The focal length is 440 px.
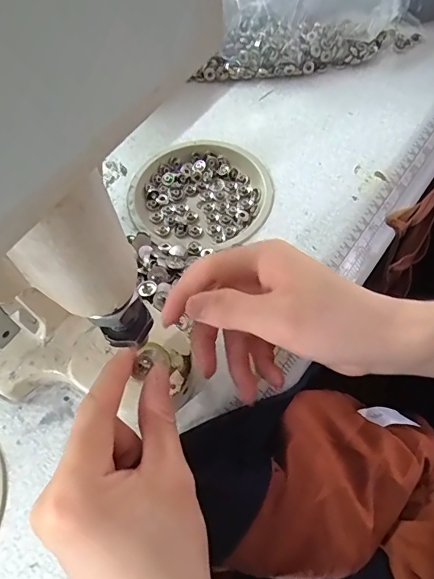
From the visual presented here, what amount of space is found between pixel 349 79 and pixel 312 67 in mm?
37

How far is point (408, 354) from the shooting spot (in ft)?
0.76

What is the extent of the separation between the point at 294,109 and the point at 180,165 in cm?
12.0

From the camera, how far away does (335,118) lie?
16.16 inches

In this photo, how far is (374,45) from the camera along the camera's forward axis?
0.44 metres

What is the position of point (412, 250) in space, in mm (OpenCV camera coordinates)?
(240, -48, 544)

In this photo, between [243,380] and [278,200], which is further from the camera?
[278,200]

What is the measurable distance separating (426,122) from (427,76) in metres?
0.06

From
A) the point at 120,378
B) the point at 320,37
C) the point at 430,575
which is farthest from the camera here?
the point at 320,37

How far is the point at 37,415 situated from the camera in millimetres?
299

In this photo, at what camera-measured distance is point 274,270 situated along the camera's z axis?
239 millimetres

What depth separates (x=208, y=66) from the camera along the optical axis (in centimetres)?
43.7

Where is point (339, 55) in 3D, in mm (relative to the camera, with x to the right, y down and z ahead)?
(119, -228, 434)

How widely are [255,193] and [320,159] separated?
65 millimetres

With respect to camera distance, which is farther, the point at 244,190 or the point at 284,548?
the point at 244,190

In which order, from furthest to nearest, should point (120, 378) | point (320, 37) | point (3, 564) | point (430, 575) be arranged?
point (320, 37), point (430, 575), point (3, 564), point (120, 378)

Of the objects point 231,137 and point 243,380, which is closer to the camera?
point 243,380

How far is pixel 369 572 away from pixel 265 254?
288 millimetres

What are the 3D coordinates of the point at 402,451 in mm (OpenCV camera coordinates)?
(166, 145, 399)

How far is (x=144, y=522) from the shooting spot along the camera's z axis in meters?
0.19

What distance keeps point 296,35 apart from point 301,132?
105 mm

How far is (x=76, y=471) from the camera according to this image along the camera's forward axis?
0.621 ft

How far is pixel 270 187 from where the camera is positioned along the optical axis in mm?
379
